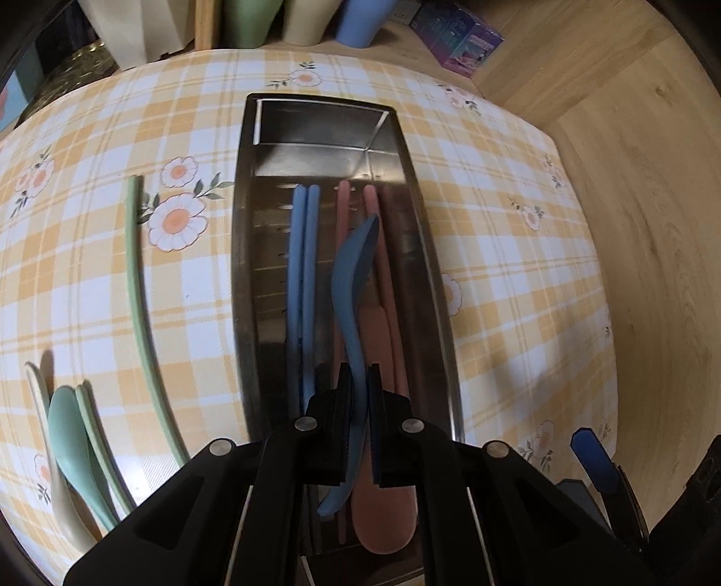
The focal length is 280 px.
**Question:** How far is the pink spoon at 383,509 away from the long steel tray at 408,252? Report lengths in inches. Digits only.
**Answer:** 6

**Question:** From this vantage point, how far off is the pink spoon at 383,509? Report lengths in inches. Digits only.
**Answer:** 5

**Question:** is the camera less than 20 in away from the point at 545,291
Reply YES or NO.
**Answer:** YES

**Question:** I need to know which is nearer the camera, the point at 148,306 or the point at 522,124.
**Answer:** point at 148,306

